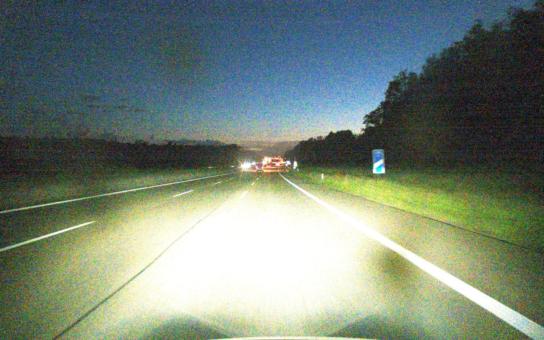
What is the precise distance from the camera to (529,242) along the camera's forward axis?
9935 millimetres

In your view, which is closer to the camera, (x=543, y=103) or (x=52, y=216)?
(x=52, y=216)

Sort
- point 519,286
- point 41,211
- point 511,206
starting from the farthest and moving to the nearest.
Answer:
point 41,211, point 511,206, point 519,286

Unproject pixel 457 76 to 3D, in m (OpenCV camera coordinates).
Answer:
(23.94, -11.45, 60.60)

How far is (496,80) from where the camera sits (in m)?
53.7

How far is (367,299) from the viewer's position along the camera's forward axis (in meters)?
5.42

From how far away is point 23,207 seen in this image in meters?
16.3

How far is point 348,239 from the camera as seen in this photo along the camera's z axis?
10.1m

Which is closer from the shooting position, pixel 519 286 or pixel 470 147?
pixel 519 286

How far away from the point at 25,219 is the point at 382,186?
1688 centimetres

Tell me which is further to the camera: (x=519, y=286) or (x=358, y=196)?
(x=358, y=196)

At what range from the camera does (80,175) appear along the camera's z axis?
79.8ft

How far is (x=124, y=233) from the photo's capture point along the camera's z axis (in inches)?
413

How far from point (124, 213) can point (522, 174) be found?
571 inches

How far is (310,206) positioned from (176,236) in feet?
30.7

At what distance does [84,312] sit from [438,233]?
876 cm

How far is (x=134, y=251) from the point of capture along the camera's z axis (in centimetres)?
825

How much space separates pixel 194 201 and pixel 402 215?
9649mm

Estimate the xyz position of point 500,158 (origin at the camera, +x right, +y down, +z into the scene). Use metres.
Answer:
(12.04, -0.46, 24.56)

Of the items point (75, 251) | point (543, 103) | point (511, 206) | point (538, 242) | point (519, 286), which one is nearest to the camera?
point (519, 286)

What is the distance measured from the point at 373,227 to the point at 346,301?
7.05 m

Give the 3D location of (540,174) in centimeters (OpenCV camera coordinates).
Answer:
(1025, 28, 1775)

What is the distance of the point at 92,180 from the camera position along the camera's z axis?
25325 millimetres
